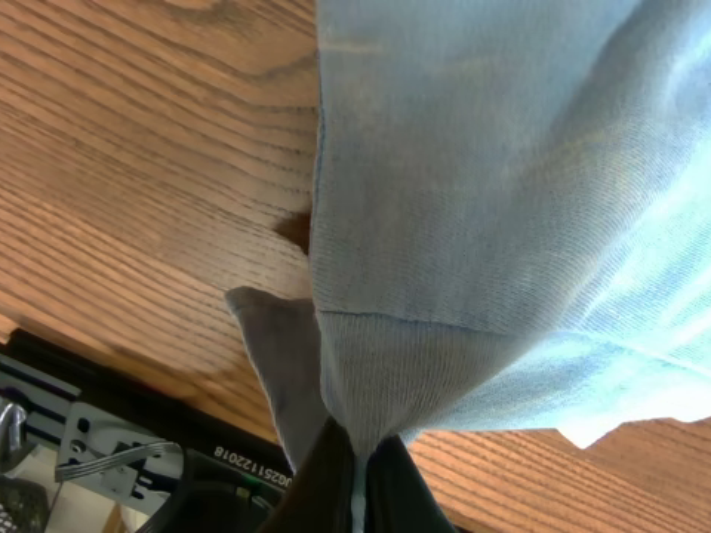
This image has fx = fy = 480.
> Need depth of the rail @ (108, 415) from the camera.
Roughly 9.9 in
> From where the camera stands, is the spot at pixel (691, 513) or the spot at pixel (274, 43) closer?
The spot at pixel (274, 43)
> For this image, is the spot at pixel (636, 277) less than 3.5 in away from the camera? Return a boolean.
False
> In this image, which is closer: the spot at pixel (551, 128) or the spot at pixel (202, 443)?
The spot at pixel (551, 128)
> Quick one: depth of the spot at pixel (599, 499)?
Roughly 10.3 in
> Depth of the spot at pixel (334, 230) from the viewer?
Roughly 8.2 in
